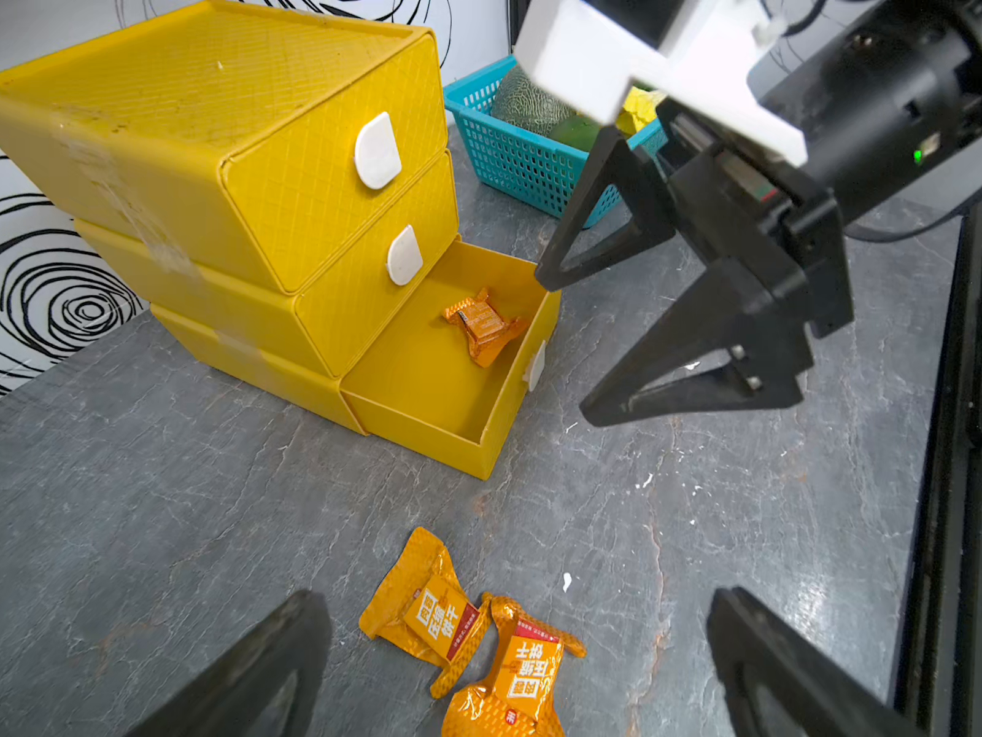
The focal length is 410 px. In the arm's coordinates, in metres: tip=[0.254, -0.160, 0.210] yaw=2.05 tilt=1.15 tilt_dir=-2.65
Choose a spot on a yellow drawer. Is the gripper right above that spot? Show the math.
Yellow drawer: at (218, 160)
Where the gripper would land: (524, 678)
Error right in the image ≈ -0.129 m
Error up in the image ≈ 0.159 m
Image right, in the arm's axes = (cos(yaw), sin(yaw)) = (cos(2.05), sin(2.05)) = (-0.461, 0.887)
Image up, in the arm's axes = (-sin(yaw), cos(yaw)) = (-0.887, -0.461)
Move = error right × image right + error up × image up = -0.129 × (-0.461, 0.887) + 0.159 × (-0.887, -0.461) = (-0.082, -0.188) m
New position = tip + move = (0.254, -0.160) + (-0.082, -0.188) = (0.172, -0.348) m
Length of the move = √((-0.082)² + (-0.188)²) = 0.205 m
Lined up (within 0.02 m)? 0.205 ≥ 0.02, so no
